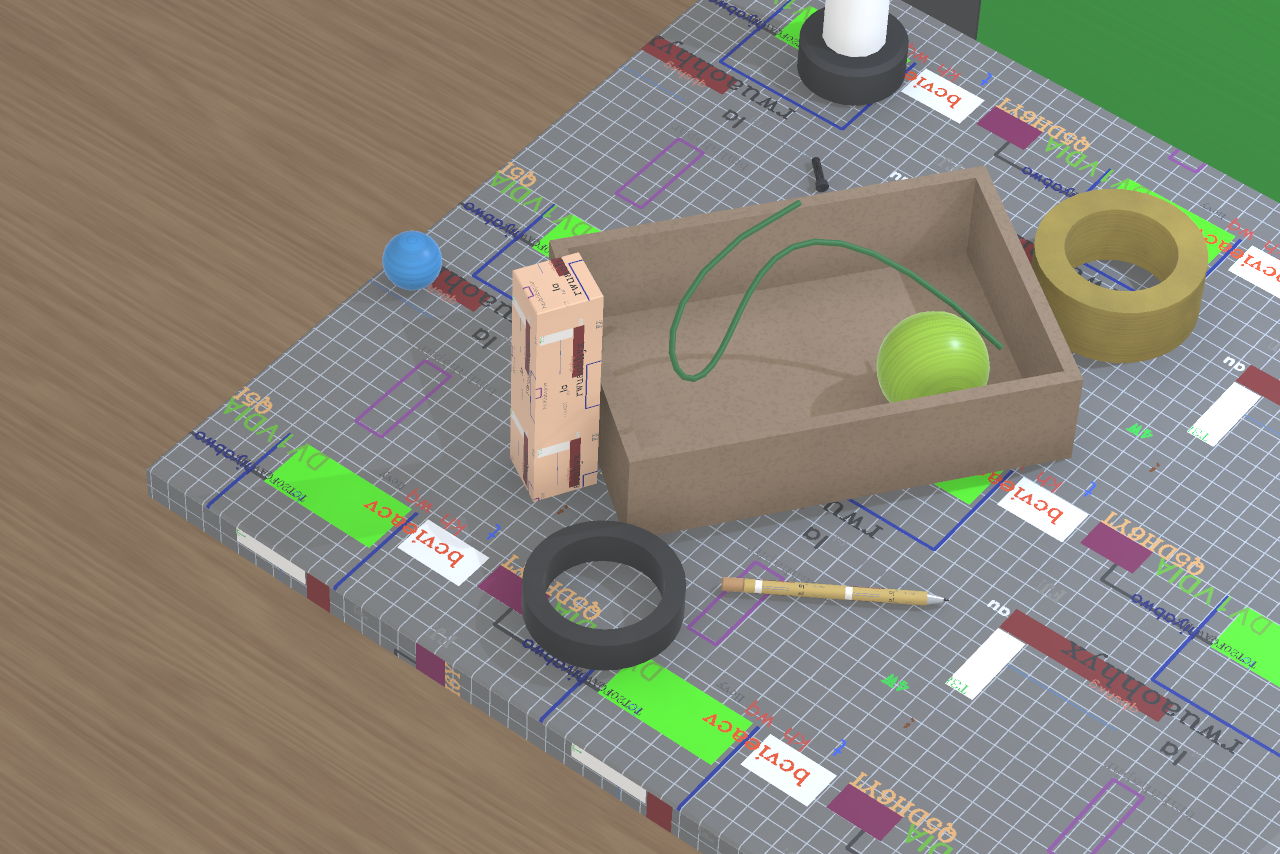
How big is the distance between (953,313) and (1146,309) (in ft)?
0.44

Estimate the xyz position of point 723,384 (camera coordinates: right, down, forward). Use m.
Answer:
(0.055, -0.028, 2.882)

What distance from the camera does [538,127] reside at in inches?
169.61

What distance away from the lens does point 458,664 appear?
272.0 centimetres

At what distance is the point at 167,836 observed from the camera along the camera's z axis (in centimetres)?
371.5

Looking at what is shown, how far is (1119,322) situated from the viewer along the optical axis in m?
2.88

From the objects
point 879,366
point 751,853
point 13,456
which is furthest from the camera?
point 13,456

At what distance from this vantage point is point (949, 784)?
8.758ft

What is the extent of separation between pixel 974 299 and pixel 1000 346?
10.4 cm

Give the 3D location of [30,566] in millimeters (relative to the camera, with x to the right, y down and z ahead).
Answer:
(-543, 124, 3910)

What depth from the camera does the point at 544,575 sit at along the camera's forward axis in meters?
2.74

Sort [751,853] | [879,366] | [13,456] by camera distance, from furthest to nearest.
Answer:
[13,456] → [879,366] → [751,853]

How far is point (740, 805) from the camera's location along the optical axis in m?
2.65

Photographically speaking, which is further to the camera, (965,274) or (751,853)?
(965,274)

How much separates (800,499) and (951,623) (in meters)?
0.13

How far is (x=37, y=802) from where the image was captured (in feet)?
12.25

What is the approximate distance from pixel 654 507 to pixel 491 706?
0.551 ft

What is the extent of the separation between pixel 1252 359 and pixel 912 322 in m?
0.25

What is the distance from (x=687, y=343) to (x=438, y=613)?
11.11 inches

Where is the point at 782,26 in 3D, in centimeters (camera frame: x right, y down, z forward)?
(10.1, -28.5, 312.1)

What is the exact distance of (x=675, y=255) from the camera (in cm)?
289.4

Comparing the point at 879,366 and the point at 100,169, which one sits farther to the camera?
the point at 100,169

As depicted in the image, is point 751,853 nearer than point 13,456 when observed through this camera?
Yes
